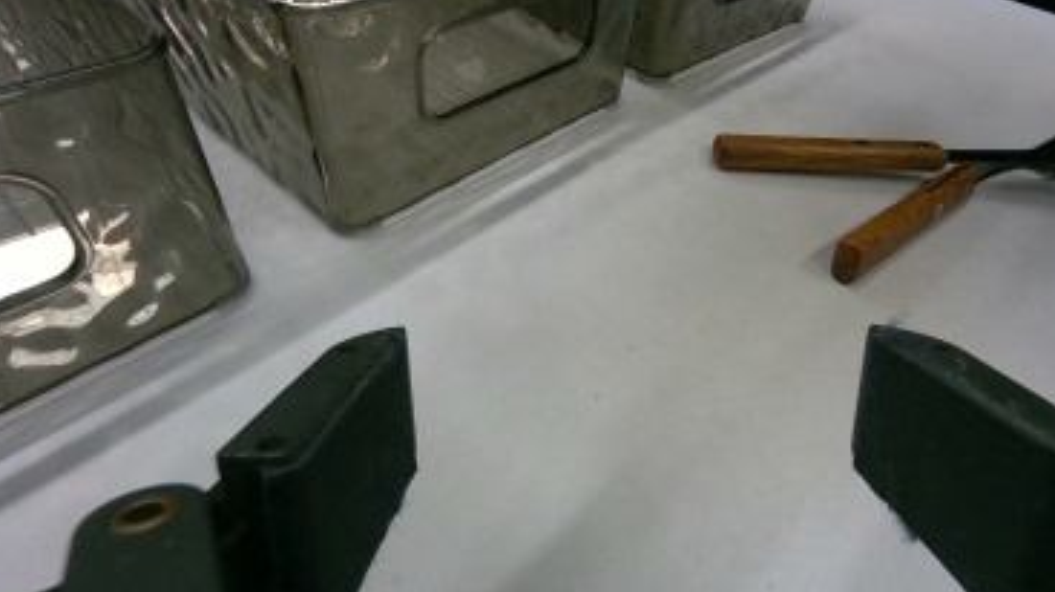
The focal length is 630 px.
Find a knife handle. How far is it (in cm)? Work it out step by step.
Position in the image: (745, 153)
Opposite edges: (713, 151), (946, 161)
Size in the image = √((946 - 713)² + (161 - 151)²) = 233 px
Real size ≈ 9.9 cm
Depth = focal length × real size / size in the image = 630 × 9.9 / 233 = 26.8 cm
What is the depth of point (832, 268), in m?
0.223
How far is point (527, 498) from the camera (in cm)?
15.7
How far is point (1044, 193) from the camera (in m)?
0.279
